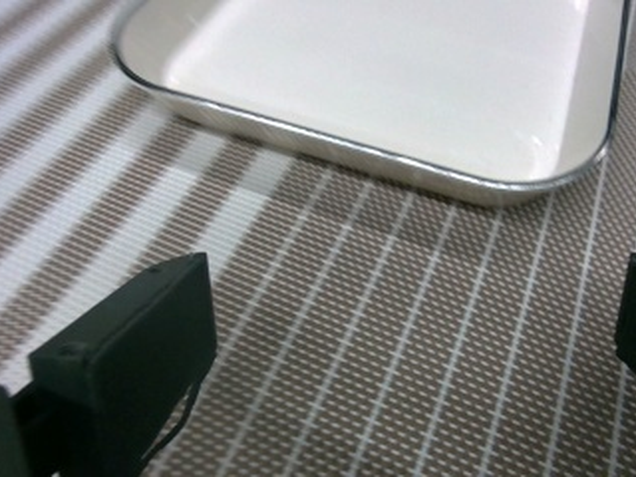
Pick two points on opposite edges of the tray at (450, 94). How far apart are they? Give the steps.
Real size ≈ 12.9 cm
Edges: (163, 102), (615, 102)
Size in the image = 615 - 163 = 452 px
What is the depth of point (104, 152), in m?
0.13
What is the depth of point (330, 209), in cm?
12.3
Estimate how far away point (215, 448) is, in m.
0.09
